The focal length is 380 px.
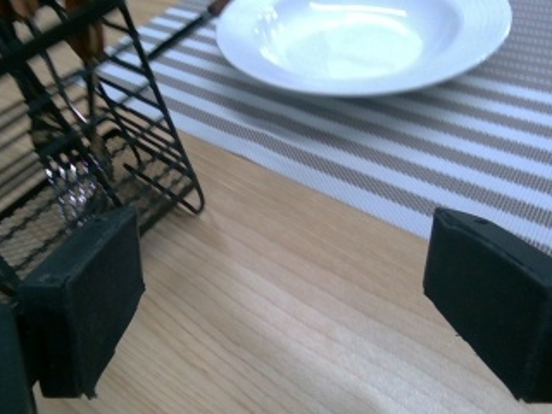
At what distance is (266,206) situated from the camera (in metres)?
0.225

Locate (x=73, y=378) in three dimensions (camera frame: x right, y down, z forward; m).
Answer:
(-0.035, 0.030, 0.063)

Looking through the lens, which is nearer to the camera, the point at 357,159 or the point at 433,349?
the point at 433,349

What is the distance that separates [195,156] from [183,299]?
0.352 ft

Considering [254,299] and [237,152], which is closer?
[254,299]

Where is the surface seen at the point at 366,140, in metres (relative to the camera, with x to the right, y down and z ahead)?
(0.059, -0.044, 0.251)

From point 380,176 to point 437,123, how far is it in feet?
0.203

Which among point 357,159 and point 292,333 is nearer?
point 292,333

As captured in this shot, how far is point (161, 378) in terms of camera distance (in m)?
0.169

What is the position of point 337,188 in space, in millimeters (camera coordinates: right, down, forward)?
(36, -11, 228)

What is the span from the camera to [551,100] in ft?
0.847

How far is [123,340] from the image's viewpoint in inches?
7.11

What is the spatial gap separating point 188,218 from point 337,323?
0.345ft

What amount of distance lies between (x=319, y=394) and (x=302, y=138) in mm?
159

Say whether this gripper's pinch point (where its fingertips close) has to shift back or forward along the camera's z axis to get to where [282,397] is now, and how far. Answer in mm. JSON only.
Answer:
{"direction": "forward", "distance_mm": 48}

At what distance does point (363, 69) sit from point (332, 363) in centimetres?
21.7

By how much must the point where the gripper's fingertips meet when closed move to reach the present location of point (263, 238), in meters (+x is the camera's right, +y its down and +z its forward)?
(-0.008, 0.011, 0.098)

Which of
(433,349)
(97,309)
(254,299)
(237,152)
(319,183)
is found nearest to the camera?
(97,309)

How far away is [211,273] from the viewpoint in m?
0.200

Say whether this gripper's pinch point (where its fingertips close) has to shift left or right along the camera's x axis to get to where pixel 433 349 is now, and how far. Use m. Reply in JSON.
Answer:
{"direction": "right", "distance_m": 0.068}

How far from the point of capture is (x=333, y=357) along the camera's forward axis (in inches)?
6.67

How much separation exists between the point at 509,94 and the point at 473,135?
2.04 inches

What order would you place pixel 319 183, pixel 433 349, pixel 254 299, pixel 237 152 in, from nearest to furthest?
pixel 433 349, pixel 254 299, pixel 319 183, pixel 237 152

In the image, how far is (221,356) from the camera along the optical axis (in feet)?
0.568

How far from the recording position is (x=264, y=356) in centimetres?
17.2

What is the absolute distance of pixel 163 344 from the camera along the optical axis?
0.178 meters

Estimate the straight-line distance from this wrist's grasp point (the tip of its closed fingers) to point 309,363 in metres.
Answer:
0.086
